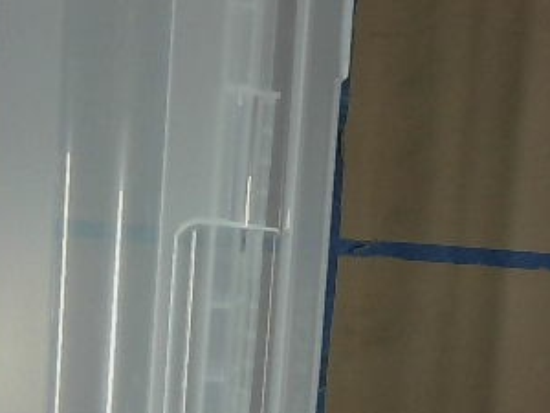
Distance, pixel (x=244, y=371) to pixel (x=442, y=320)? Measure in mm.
170 mm
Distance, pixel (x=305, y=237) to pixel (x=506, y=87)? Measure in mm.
224 mm
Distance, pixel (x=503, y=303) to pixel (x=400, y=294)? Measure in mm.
59 mm
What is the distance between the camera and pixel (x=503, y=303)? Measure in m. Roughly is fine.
0.48 m
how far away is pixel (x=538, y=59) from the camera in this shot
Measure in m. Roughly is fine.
0.47 m
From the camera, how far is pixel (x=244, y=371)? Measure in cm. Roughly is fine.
35 cm
